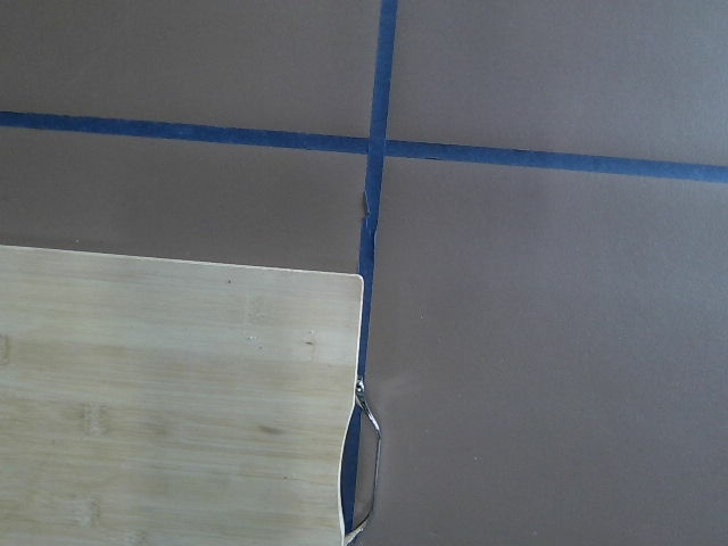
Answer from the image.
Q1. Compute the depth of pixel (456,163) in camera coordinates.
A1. The camera is 33.2 cm from pixel (456,163).

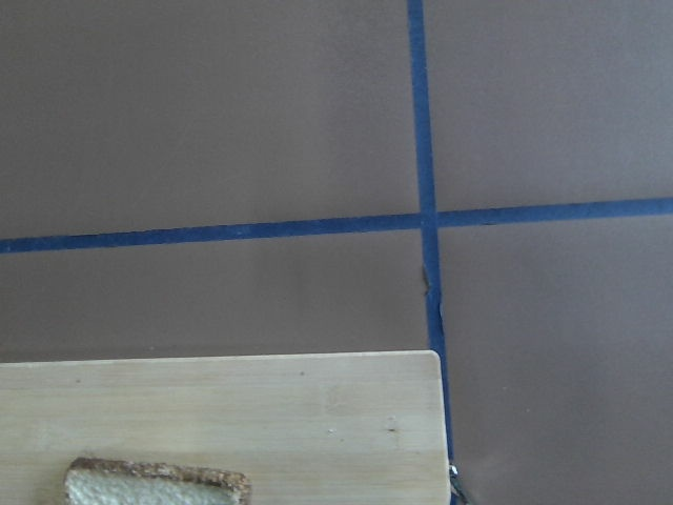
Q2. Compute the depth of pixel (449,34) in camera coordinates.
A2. The camera is 32.3 cm from pixel (449,34).

